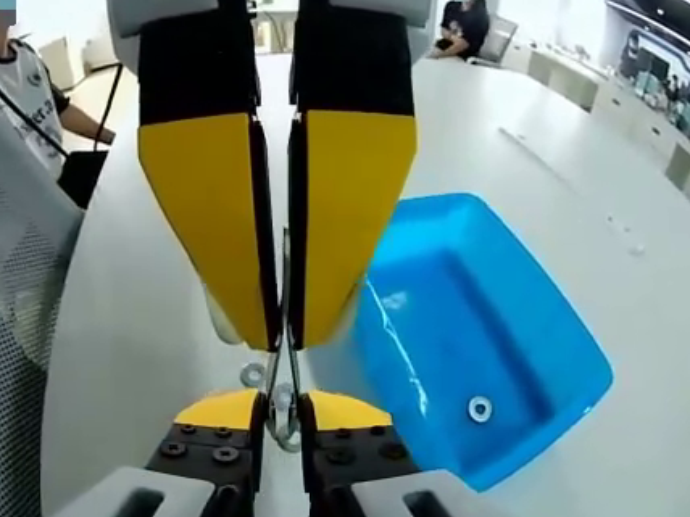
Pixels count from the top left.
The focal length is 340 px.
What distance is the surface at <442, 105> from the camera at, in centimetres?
52.4 centimetres.

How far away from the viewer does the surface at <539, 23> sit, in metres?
2.922 metres.

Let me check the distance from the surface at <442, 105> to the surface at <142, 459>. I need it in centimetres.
59.9 centimetres.

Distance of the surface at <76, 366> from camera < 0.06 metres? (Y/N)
N.

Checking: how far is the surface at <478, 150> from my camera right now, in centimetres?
41.5 centimetres.

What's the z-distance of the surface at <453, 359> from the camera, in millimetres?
199 millimetres.

